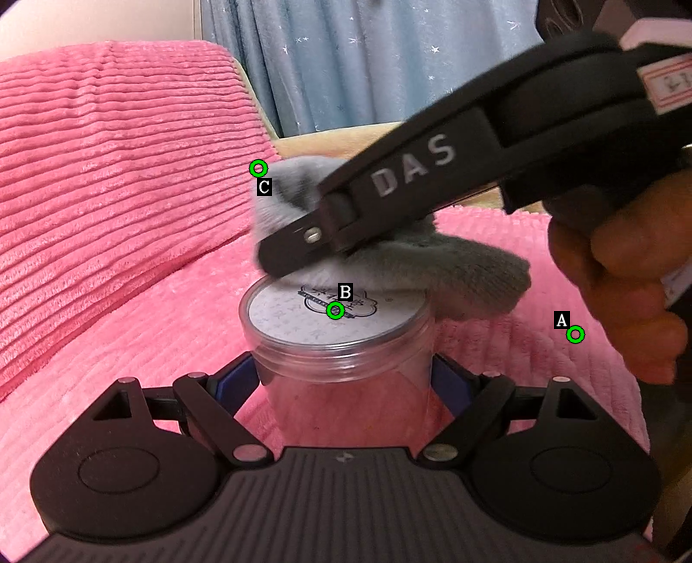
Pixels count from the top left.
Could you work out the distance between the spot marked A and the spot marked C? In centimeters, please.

57.3 cm or so.

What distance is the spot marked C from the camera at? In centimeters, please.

The spot marked C sits about 57.6 cm away.

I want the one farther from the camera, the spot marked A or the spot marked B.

The spot marked A is deeper.

